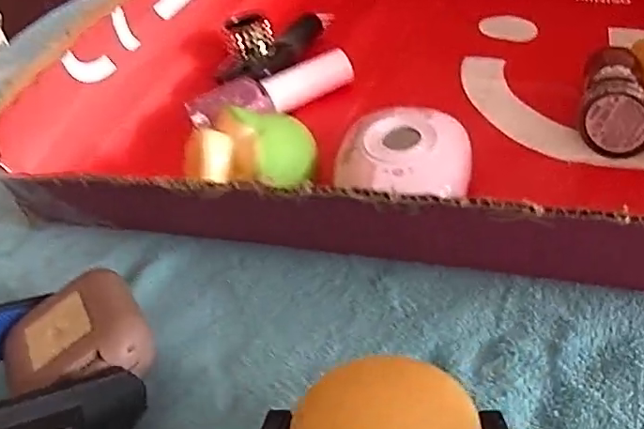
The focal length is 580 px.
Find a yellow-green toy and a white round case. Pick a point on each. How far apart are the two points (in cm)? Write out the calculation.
Yellow-green toy: pixel (253, 152), depth ~ 18.5 cm
White round case: pixel (403, 155), depth ~ 18.5 cm
Offset in the image plane ~ 5.0 cm
Depth offset = 18.5 - 18.5 = 0.0 cm
Distance = sqrt(offset in the image plane**2 + depth offset**2) = sqrt(5.0**2 + 0.0**2) = 5.0 cm
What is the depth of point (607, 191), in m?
0.194
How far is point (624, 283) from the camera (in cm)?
16.4
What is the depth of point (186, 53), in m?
0.298
